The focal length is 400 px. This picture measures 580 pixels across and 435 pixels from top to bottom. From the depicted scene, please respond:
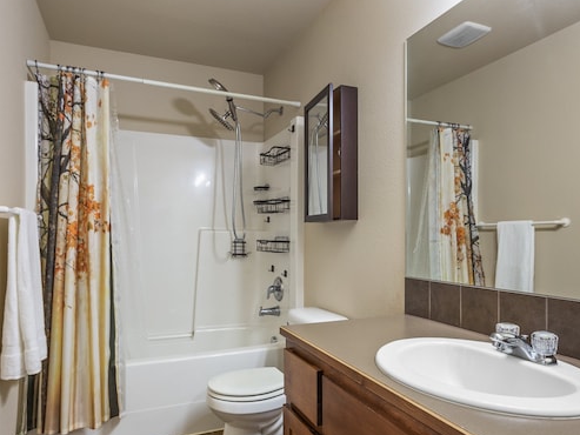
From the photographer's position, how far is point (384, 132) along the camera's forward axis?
1769 mm

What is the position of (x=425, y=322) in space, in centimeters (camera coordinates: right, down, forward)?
(49, 38, 139)

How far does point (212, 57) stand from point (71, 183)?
1.57 metres

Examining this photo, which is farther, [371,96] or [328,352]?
[371,96]

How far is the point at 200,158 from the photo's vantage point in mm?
3189

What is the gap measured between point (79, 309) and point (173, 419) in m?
0.81

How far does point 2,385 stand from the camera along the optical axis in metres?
1.63

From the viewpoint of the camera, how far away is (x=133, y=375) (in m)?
2.14

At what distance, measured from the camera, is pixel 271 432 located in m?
1.99

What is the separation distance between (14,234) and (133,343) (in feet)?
4.04

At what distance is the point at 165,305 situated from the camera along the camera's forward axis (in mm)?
2965

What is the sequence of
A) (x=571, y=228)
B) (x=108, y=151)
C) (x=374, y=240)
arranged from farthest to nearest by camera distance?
(x=108, y=151) > (x=374, y=240) > (x=571, y=228)

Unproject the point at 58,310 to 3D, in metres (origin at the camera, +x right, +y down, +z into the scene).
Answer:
(-1.14, 0.46, 1.96)

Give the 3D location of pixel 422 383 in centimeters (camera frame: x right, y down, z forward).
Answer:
(27, 33, 77)

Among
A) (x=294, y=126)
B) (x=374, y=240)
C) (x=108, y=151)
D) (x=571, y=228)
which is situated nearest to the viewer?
(x=571, y=228)

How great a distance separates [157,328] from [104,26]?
2.09 meters

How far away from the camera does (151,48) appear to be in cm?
296

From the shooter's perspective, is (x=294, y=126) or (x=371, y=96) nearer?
(x=371, y=96)

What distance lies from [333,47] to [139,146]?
1.63m

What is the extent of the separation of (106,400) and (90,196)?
3.47 feet

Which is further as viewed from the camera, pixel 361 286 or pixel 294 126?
pixel 294 126

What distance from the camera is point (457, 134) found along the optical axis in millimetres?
1388

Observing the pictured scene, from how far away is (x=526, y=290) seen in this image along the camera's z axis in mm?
1092
